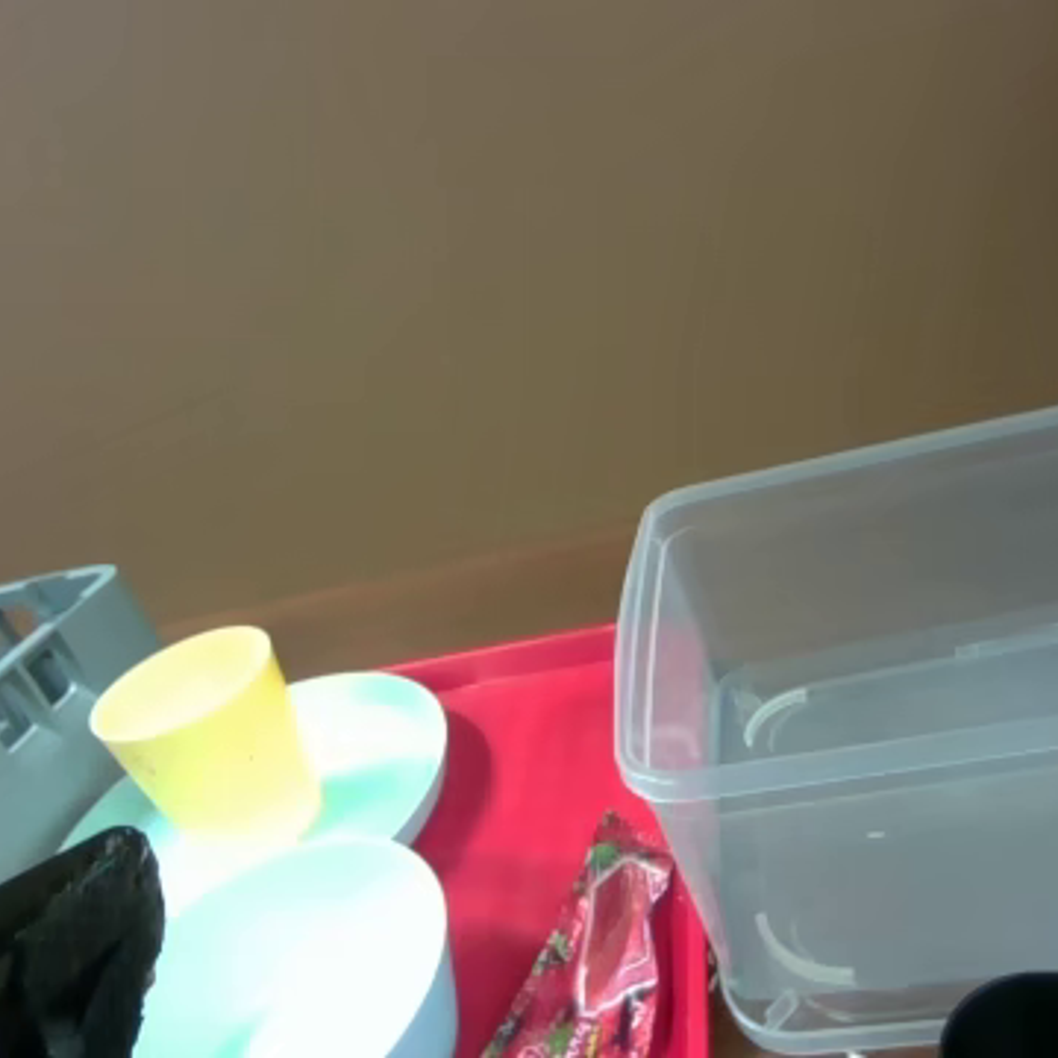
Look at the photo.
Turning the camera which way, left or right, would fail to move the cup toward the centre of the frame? right
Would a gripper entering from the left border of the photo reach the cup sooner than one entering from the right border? yes
